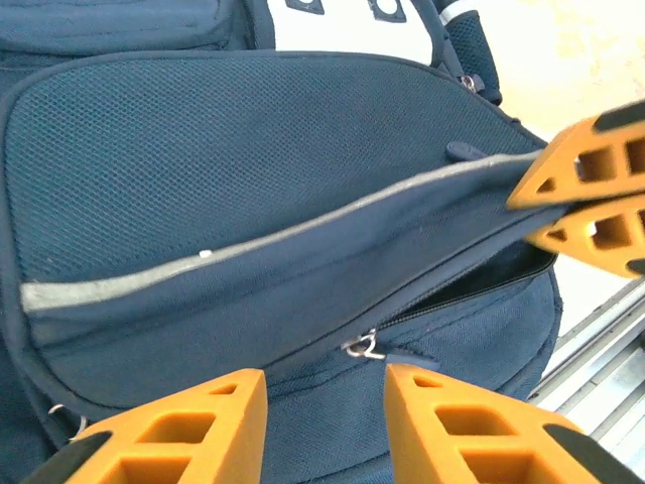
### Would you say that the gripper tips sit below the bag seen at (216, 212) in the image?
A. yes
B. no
A. yes

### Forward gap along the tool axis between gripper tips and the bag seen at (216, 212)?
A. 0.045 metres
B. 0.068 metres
B. 0.068 metres

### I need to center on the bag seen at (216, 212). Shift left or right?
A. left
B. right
A. left

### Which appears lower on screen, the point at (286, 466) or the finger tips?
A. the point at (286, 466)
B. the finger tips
A. the point at (286, 466)

